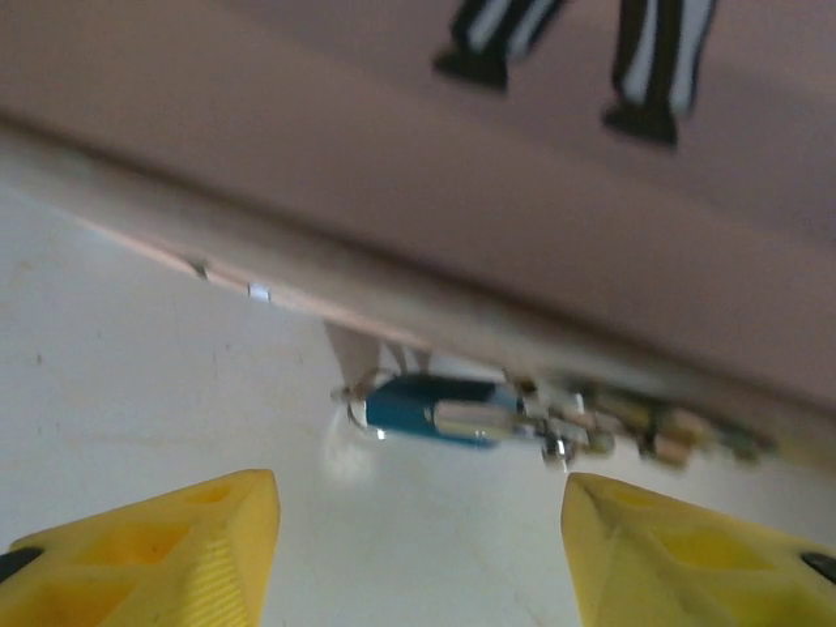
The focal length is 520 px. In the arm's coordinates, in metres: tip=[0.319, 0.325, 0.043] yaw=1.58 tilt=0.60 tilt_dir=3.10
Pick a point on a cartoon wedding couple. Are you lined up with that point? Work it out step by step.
Cartoon wedding couple: pixel (662, 33)
Spot straight below the gripper: (417, 470)
Offset right in the picture ≈ 0.017 m
Offset up in the picture ≈ 0.051 m
Picture right, in the arm's axes = (cos(yaw), sin(yaw)) = (cos(1.58), sin(1.58)) = (-0.009, 1.000)
Picture up, in the arm's axes = (-sin(yaw), cos(yaw)) = (-1.000, -0.009)
Move = offset right × picture right + offset up × picture up = 0.017 × (-0.009, 1.000) + 0.051 × (-1.000, -0.009) = (-0.051, 0.017) m
Target = tip + move = (0.319, 0.325) + (-0.051, 0.017) = (0.268, 0.342) m
Length of the move = √((-0.051)² + 0.017²) = 0.054 m
Lined up (within 0.02 m)? 0.054 ≥ 0.02, so no
